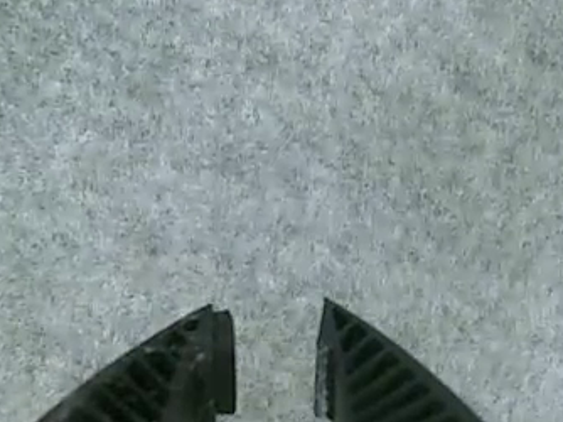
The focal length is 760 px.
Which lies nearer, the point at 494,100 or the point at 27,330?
the point at 27,330

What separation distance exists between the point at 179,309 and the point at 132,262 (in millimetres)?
21

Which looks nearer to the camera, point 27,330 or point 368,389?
point 368,389

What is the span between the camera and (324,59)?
0.244 meters

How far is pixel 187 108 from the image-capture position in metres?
0.232

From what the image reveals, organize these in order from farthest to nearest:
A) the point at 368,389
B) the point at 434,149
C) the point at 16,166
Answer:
the point at 434,149 > the point at 16,166 > the point at 368,389

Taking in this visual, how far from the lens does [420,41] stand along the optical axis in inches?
9.99

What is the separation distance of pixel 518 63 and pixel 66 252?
16.3 centimetres

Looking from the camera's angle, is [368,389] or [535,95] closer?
[368,389]

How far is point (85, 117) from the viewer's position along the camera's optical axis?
0.734 ft

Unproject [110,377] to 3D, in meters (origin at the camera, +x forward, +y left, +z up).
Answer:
(0.110, 0.025, -0.024)

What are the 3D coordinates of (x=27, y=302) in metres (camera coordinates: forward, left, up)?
(0.223, 0.074, -0.027)

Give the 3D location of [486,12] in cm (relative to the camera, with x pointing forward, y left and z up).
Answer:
(26.0, -6.9, 6.7)

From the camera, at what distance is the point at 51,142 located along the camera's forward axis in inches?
8.72

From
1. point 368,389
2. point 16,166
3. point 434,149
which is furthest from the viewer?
point 434,149

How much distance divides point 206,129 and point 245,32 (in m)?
0.032

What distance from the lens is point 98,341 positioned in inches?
9.05

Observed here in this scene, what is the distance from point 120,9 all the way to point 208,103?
0.037 m

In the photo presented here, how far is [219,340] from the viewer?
0.129 metres

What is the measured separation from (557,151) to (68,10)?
17.0cm

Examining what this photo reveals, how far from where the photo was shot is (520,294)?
0.272 m

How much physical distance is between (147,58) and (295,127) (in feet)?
0.165

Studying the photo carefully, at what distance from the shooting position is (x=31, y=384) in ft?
0.738
